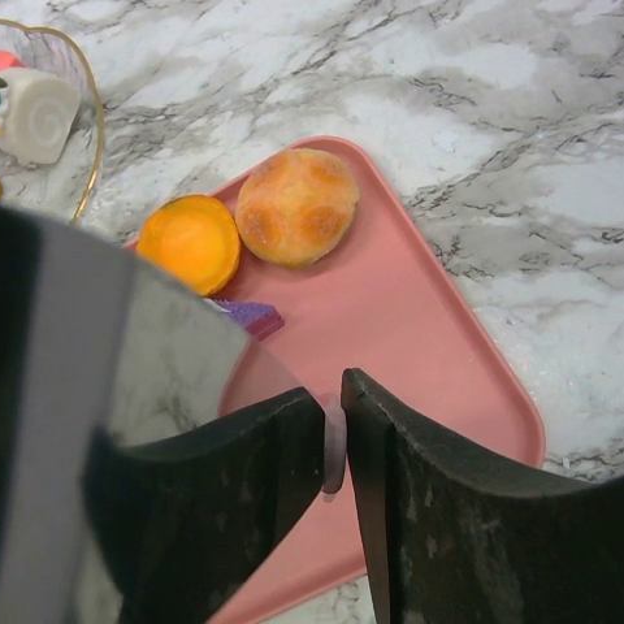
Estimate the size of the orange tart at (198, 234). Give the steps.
True size ≈ 4.9 cm
Opposite edges: (172, 275), (220, 201)
Size in the image = √((220 − 172)² + (275 − 201)²) = 88 px
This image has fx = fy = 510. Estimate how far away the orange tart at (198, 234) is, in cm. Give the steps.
Distance from the camera = focal length × true size / size in the image = 510 × 4.9 / 88 = 28.4 cm
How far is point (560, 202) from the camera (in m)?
0.264
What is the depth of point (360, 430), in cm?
11.9
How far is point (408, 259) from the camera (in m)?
0.275
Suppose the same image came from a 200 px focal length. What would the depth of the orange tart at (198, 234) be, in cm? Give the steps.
Distance from the camera = focal length × true size / size in the image = 200 × 4.9 / 88 = 11.1 cm
